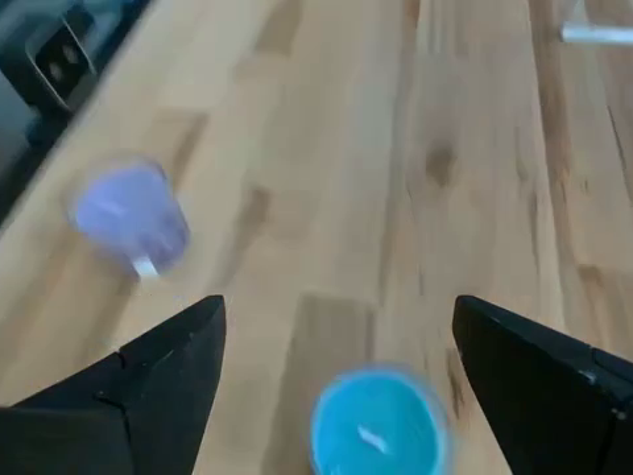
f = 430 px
To increase the gap between the blue candle jar and the purple cup by moving only the blue candle jar, do I sweep it left or right in the image?
Answer: right
In an upside-down mirrored copy of this picture, flipped only top to bottom, which half holds the purple cup: right or left?
Answer: left
If this image loads line by line from the bottom up, which of the purple cup or the blue candle jar appears on screen first?
Answer: the blue candle jar
If the image is covered over from the top downward, is the purple cup hidden before the blue candle jar?
Answer: yes
